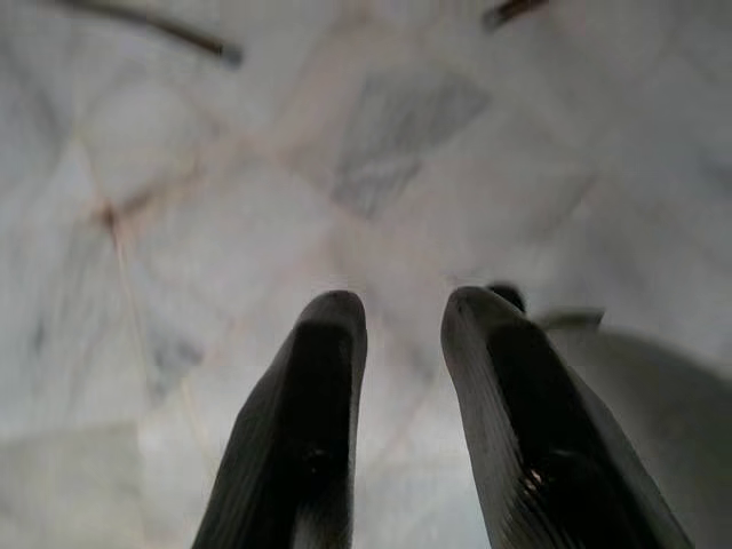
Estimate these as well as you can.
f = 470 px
### distance from camera to point (195,180)?
27.2 in

### Depth estimate for point (136,313), please.
27.0 in

### what is distance of point (422,180) to the camera
25.3 in

### Range to point (378,375)?
25.3 in

